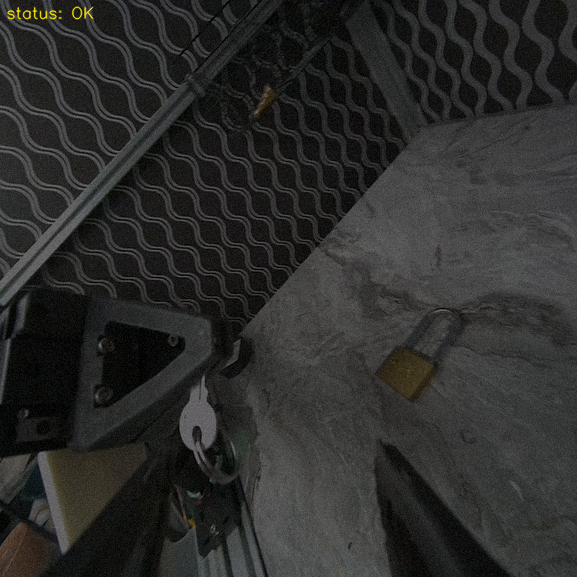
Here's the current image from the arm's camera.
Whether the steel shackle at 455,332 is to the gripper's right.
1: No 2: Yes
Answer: 2
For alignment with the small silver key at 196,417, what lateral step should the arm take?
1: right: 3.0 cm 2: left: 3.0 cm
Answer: 2
